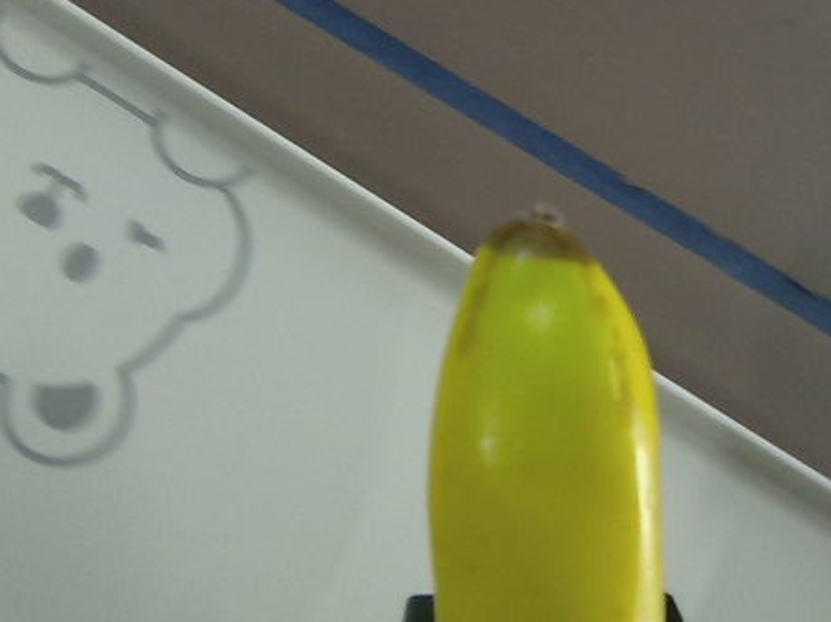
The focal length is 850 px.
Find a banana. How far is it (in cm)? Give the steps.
Position in the image: (543, 474)
Edge pixels: (433, 416), (657, 416)
Apparent size = 657 − 433 = 224 px
Real size ≈ 4.0 cm
Depth = focal length × real size ÷ apparent size = 850 × 4.0 ÷ 224 = 15.2 cm
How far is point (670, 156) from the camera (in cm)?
27.2
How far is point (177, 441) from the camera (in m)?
0.237
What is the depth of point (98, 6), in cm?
25.6
